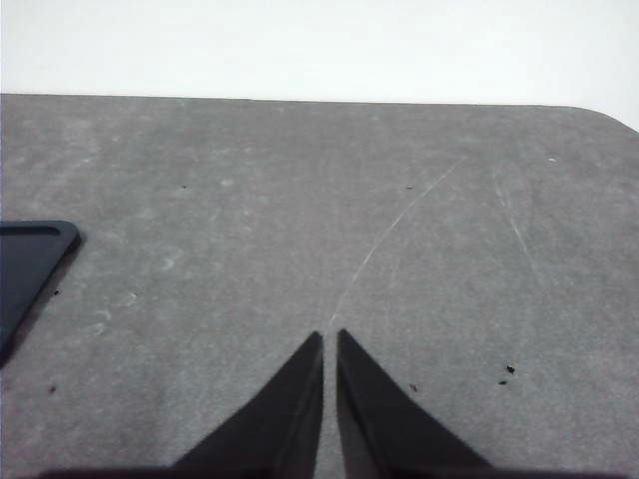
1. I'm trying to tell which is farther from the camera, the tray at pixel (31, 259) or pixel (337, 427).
The tray at pixel (31, 259).
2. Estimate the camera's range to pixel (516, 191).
0.484 m.
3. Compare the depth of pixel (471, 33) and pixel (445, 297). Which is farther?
Pixel (471, 33).
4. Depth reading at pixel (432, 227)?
0.411 m.
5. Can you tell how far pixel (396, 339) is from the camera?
0.291 m.
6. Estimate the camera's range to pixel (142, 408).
0.239 m.
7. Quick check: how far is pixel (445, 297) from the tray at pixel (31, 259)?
0.305 m.
